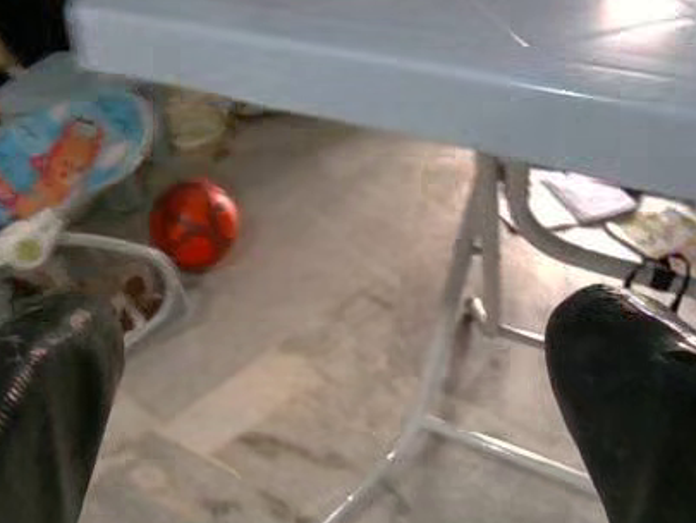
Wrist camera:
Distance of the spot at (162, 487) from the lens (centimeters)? 98.1 cm
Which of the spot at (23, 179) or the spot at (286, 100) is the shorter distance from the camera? The spot at (286, 100)
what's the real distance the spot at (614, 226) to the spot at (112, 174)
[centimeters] 97.0 cm
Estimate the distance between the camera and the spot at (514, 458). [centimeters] 99.8 cm
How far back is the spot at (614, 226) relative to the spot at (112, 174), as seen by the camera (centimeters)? 33.9 cm
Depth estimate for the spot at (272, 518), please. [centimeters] 94.7 cm
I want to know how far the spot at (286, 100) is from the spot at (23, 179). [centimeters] 101.1 cm
